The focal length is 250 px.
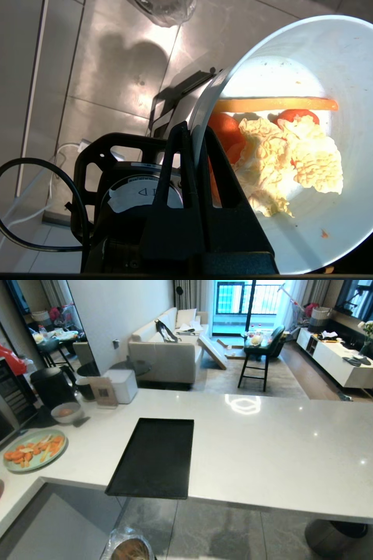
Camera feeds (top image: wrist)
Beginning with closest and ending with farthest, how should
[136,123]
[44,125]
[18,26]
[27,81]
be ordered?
[18,26], [27,81], [44,125], [136,123]

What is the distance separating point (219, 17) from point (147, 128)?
1.797 ft

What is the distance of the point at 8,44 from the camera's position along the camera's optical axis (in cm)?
46.0

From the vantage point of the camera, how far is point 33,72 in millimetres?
605

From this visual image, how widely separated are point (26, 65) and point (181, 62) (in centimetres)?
63.0

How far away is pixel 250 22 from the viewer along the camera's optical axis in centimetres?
104.3

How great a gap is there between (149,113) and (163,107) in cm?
7.0

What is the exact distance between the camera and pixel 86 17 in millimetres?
950

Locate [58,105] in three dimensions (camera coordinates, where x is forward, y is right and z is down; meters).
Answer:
(0.887, -0.470, -0.129)

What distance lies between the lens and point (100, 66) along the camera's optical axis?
1020 mm

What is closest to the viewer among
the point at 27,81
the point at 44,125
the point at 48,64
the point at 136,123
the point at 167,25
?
the point at 27,81

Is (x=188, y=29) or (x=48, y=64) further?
(x=188, y=29)

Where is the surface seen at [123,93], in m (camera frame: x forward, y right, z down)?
(1.069, -0.272, -0.203)

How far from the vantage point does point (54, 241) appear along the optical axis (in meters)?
1.089

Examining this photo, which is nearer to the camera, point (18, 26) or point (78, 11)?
point (18, 26)

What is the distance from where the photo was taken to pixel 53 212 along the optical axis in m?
1.222

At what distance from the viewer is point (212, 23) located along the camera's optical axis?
1.023 meters

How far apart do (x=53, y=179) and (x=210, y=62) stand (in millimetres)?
903

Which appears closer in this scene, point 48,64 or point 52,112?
point 48,64

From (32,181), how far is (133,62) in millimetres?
597

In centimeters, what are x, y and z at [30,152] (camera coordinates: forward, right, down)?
(72.9, -47.6, 3.7)

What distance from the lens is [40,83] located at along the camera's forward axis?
2.194ft

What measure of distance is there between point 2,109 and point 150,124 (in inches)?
26.31
